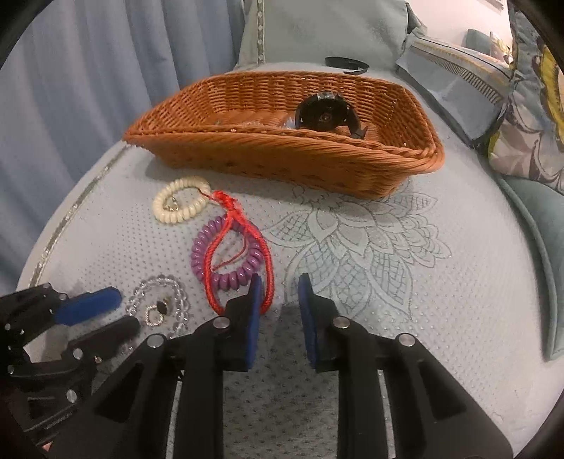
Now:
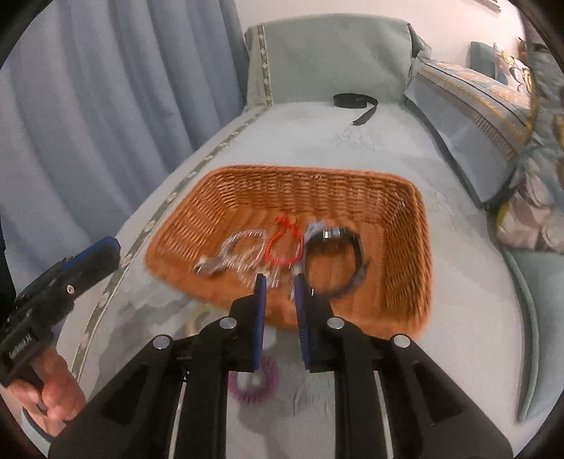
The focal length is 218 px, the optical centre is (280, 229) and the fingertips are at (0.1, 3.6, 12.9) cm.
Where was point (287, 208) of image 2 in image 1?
[277, 107]
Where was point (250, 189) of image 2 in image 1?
[241, 94]
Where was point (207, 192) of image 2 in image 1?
[197, 94]
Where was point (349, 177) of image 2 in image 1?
[340, 78]
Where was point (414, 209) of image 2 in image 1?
[410, 102]
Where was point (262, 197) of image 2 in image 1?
[252, 101]
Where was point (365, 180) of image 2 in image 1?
[355, 81]
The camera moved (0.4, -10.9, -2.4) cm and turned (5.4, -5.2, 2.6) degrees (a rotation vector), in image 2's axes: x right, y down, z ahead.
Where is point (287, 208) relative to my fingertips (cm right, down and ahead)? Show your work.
Match in image 1: (277, 107)
Lens distortion: too large to triangulate
Depth ~ 30.0 cm
Right of the camera = (x - centre x) * depth / focal length = (287 - 280) * 30.0 / 218 = 1.0 cm
Down from the camera = (y - centre y) * depth / focal length = (208 - 229) * 30.0 / 218 = -2.9 cm
Offset = (right, down, depth) - fingertips = (1.0, -2.9, 30.0) - (0.1, 3.6, 12.9) = (0.9, -6.5, 17.1) cm
Between the fingers? no
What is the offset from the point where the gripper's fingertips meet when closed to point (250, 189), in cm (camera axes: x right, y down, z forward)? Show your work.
Match in image 1: (241, 94)
Lens distortion: too large to triangulate
Depth ~ 31.7 cm
Right of the camera ~ -4.5 cm
Down from the camera ~ -5.9 cm
Offset = (right, down, depth) - fingertips = (-4.5, -5.9, 31.7) - (0.1, 3.6, 12.9) = (-4.6, -9.5, 18.8) cm
Between the fingers? no
